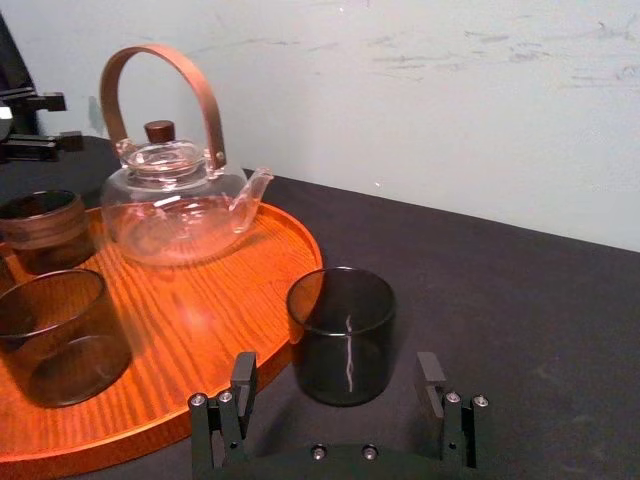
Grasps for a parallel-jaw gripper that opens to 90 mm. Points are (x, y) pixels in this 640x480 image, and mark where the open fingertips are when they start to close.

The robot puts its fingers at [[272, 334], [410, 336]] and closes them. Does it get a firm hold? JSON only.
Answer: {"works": true}

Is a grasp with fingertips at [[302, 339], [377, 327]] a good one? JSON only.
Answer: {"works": false, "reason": "too_narrow"}

